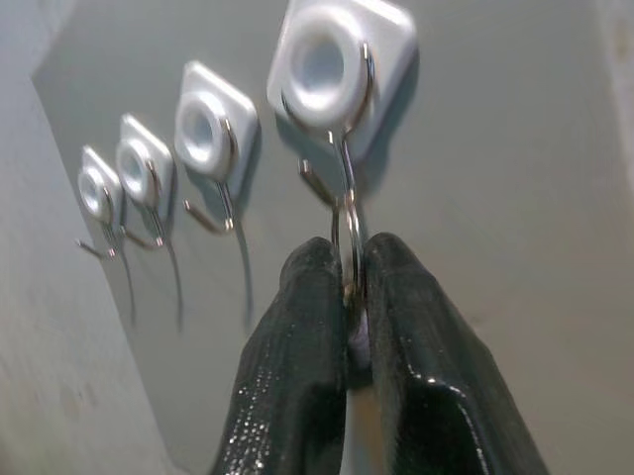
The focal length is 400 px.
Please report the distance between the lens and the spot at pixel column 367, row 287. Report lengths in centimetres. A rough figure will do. 9
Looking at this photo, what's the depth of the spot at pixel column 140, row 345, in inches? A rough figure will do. 11
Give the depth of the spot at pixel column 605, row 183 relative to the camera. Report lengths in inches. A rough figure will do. 3
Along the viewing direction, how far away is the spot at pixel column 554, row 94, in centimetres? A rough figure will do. 8
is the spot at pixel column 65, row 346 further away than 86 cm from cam No.
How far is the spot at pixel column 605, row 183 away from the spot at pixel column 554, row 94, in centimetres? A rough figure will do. 2
